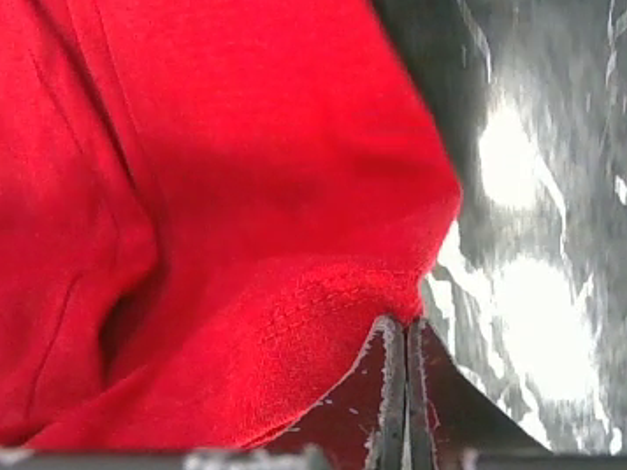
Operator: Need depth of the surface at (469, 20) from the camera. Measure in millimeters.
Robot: 245 millimeters.
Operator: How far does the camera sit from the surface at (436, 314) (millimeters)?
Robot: 272 millimeters.
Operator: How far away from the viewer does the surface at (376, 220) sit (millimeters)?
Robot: 243 millimeters.
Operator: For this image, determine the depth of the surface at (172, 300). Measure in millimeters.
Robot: 265 millimeters.
